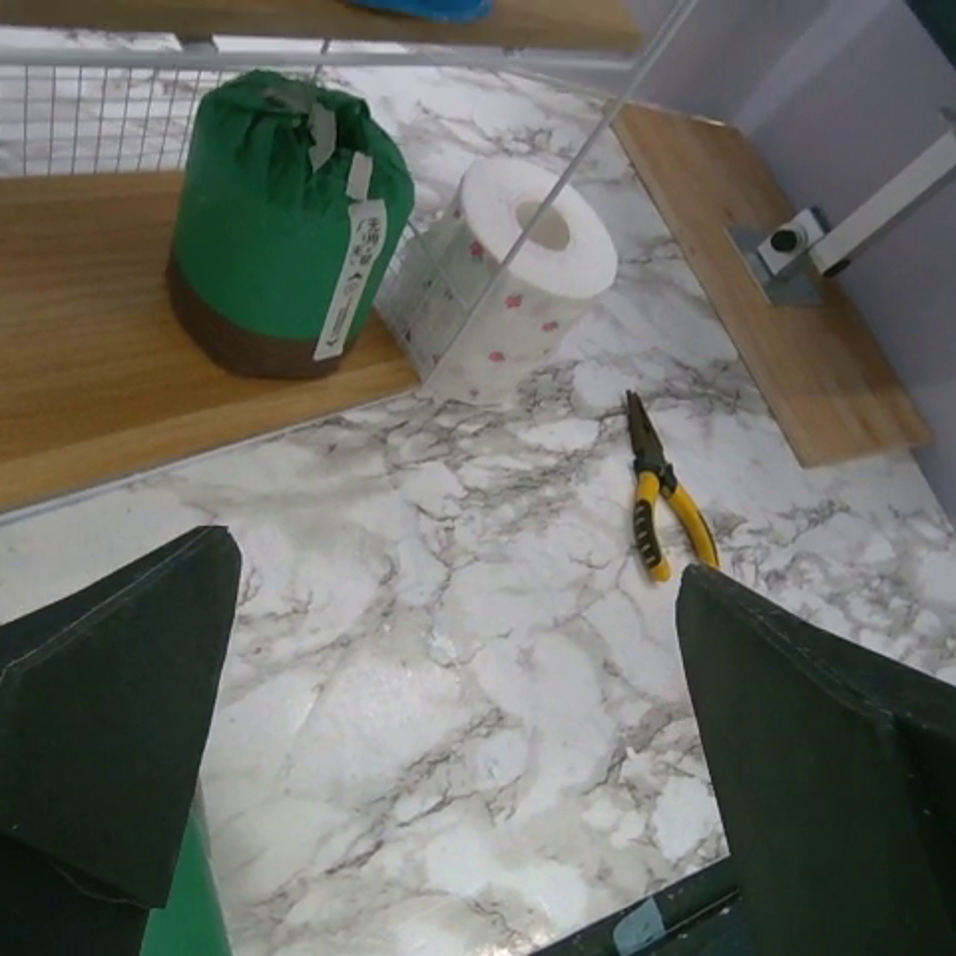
**Question:** To sit in the horizontal centre of the image, should the green roll located at (x=297, y=204) move right or left?
Options: left | right
**Answer:** right

**Question:** To reach the white roll located at (x=469, y=357), does the green roll located at (x=297, y=204) need to go left or right, judging by the image?
Options: left | right
**Answer:** right

**Question:** For the white roll located at (x=469, y=357) to reach the green roll located at (x=297, y=204), which vertical direction in the image does it need to move?
Options: up | down
**Answer:** up

